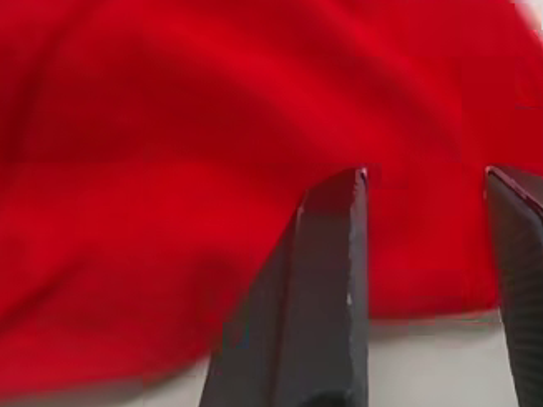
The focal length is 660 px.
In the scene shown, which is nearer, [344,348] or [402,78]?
[344,348]

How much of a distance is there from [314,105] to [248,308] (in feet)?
0.222

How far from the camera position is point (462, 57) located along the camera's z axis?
0.420 ft

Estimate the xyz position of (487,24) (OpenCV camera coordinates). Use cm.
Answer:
(4.5, -3.8, 13.1)

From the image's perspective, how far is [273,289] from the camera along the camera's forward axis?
0.229 ft

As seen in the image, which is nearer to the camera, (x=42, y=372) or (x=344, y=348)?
(x=344, y=348)

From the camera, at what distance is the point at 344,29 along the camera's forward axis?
13.2cm

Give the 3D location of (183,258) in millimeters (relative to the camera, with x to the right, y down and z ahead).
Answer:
(-15, 9, 115)

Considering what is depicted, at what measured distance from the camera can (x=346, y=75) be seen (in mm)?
131

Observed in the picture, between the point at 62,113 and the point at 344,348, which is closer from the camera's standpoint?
the point at 344,348

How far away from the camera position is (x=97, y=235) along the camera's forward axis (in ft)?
0.401

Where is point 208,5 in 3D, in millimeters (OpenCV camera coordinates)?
(-13, -40, 133)

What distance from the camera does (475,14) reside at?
0.131m

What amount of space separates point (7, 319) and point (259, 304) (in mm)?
69

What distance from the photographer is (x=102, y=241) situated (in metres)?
0.122

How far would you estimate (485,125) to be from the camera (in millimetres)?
122

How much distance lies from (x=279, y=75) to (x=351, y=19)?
20mm

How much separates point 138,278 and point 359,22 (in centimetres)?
6.6

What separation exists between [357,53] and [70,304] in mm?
71

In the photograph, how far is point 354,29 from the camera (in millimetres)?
132

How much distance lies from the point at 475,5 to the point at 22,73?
9.2 centimetres
